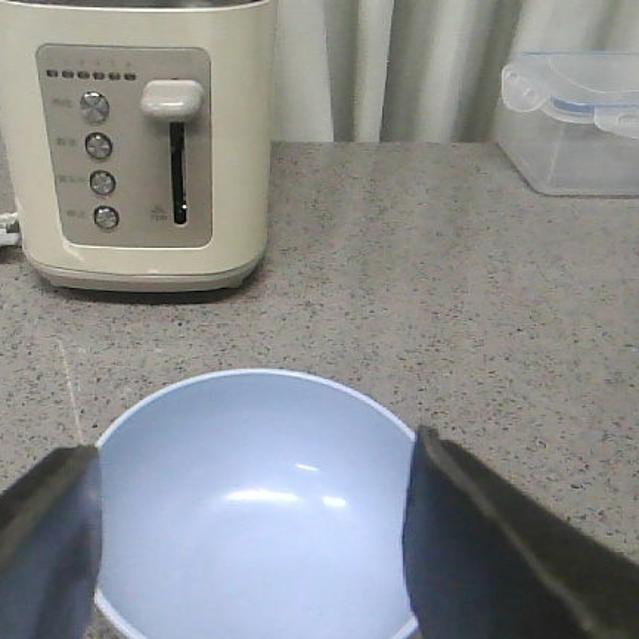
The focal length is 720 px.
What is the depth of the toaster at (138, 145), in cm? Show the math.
Real size ≈ 14.1 cm
Edge pixels: (5, 145), (269, 145)
Size in pixels = 269 − 5 = 264 px
Depth = focal length × real size ÷ size in pixels = 720 × 14.1 ÷ 264 = 38.5 cm
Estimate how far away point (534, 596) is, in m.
0.076
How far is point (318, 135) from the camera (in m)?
0.645
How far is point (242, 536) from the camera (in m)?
0.307
